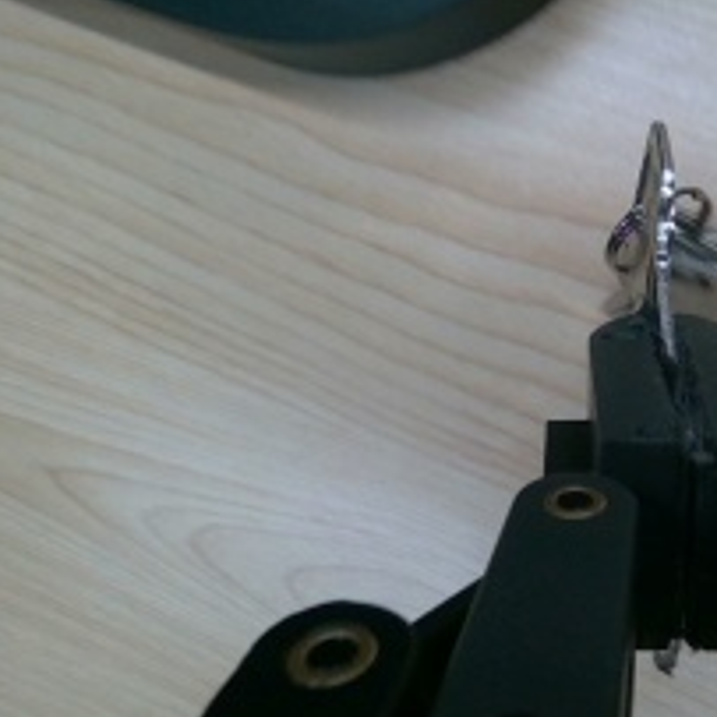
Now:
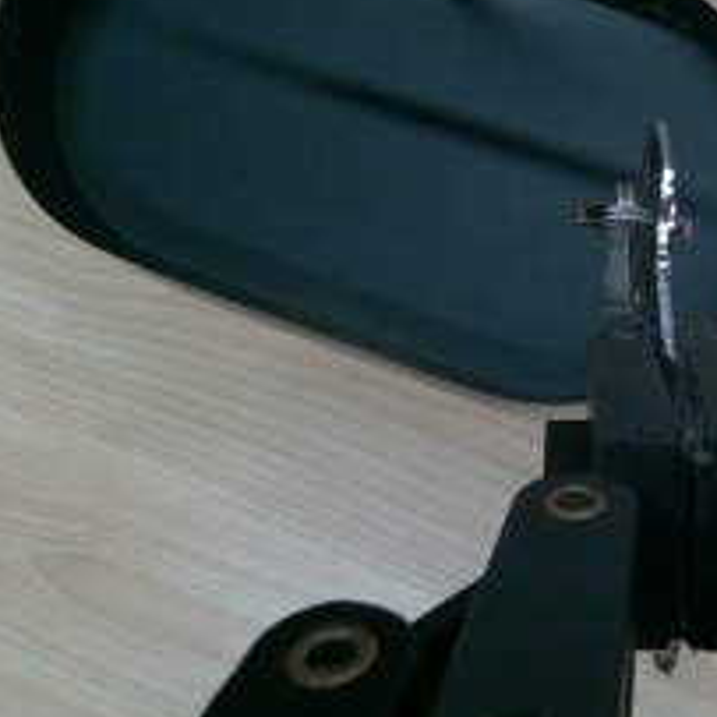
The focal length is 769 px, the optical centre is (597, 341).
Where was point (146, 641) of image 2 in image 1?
out of view
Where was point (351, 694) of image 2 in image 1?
on the gripper
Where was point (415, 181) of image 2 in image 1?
out of view
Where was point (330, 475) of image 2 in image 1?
[43, 199]
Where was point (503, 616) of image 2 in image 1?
on the gripper
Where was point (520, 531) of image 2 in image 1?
on the gripper
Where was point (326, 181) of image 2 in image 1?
out of view
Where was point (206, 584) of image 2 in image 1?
out of view
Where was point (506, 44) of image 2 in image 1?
out of view
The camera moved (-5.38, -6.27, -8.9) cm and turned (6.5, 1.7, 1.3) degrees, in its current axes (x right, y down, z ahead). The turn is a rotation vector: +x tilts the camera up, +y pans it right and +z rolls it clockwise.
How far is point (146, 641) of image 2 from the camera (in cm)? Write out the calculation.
Same point in image 1: out of view, so can't triangulate
Depth ≈ 29.9 cm
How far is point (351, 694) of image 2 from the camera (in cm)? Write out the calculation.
Same point in image 1: it moves with the camera, so can't triangulate
Depth ≈ 5.3 cm
